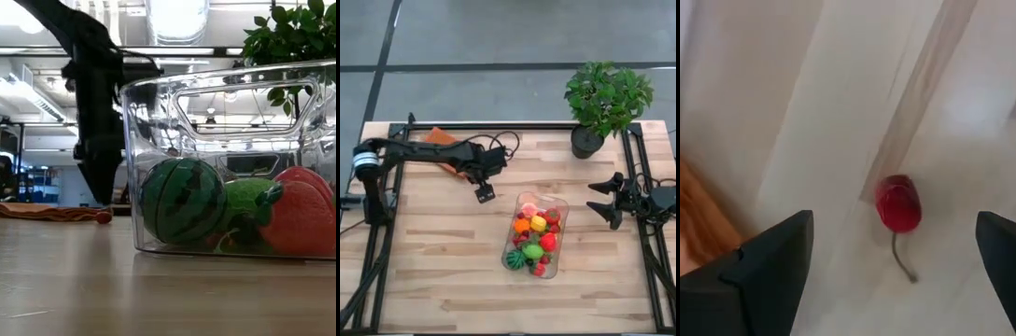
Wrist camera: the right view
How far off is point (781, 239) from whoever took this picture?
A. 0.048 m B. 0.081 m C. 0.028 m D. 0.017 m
B
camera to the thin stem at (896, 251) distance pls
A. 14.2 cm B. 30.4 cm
A
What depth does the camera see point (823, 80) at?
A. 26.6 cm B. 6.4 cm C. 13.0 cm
C
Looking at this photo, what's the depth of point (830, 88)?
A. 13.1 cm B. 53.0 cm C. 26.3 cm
A
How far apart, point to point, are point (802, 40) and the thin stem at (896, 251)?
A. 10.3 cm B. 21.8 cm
A
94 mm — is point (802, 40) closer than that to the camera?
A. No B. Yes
A
